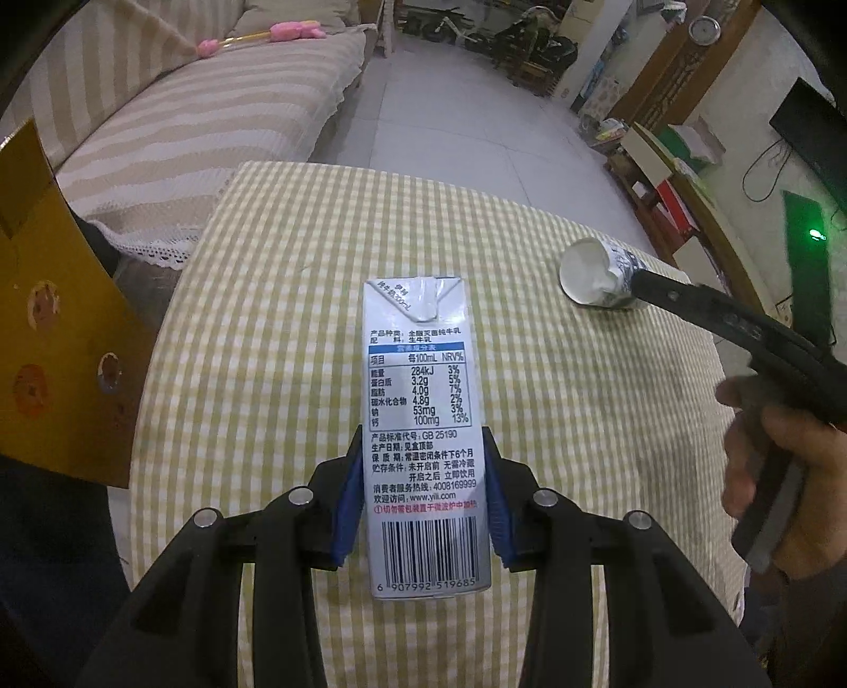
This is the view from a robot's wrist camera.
<question>Give me the direct distance from the milk carton located at (420,423) to the bench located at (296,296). (in mm) Use a full sentence.</question>
<answer>The bench lies at a distance from the milk carton of about 111 millimeters.</answer>
<question>Give me the depth of the milk carton. (in mm) Use a full sentence.</question>
<answer>Along the camera's viewing axis, the milk carton is 103 millimeters out.</answer>
<question>With the gripper opened to 24 millimeters, will the milk carton fit between the fingers? (Y/N)</question>
<answer>N</answer>
<question>From the camera, how far is the bench (mm)? Use a full sentence.</question>
<answer>The distance between the lens and the bench is 169 millimeters.</answer>
